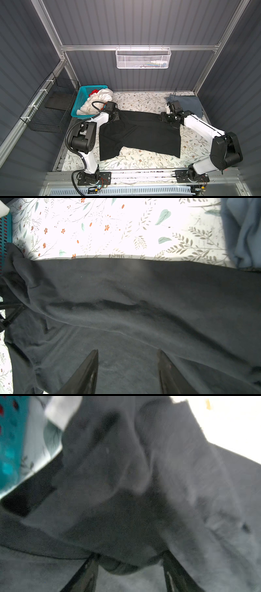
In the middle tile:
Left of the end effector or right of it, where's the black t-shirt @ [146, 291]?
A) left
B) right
B
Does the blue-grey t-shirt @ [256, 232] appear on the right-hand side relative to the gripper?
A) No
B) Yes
B
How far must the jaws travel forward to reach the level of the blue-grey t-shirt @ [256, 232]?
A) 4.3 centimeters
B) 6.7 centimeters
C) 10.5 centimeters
B
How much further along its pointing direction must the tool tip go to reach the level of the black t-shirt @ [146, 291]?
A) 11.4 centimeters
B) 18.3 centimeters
A
